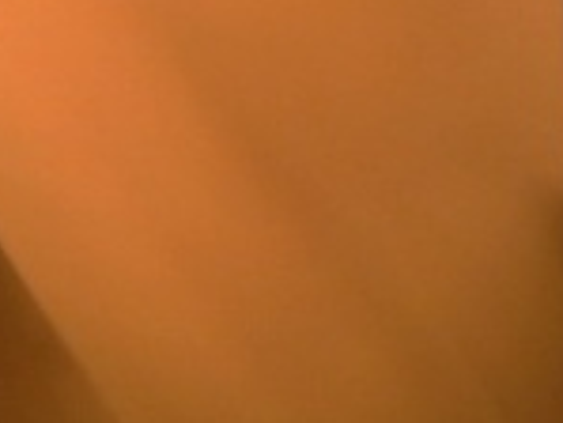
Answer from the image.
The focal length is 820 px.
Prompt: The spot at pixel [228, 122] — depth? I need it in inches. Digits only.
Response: 3.3

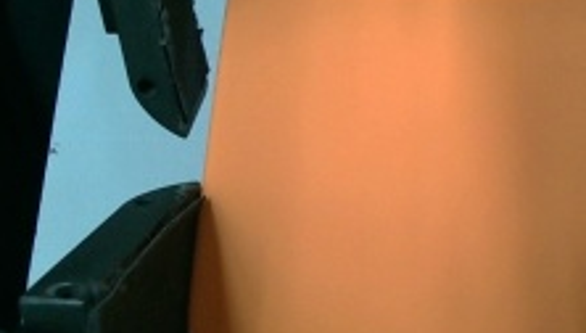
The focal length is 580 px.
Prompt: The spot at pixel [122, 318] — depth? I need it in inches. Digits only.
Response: 2.5

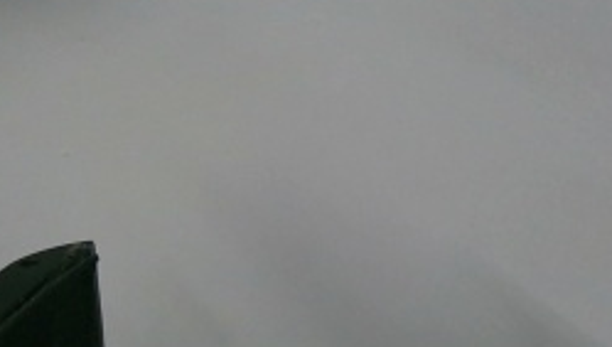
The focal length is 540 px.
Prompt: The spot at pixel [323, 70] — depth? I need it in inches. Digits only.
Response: 9.0

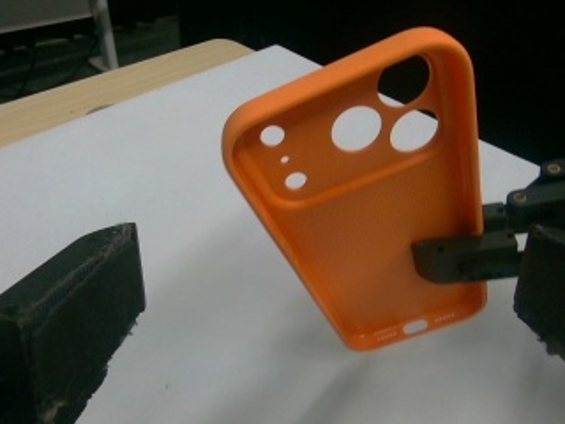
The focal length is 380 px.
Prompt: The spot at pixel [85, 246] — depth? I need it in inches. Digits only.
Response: 3.0

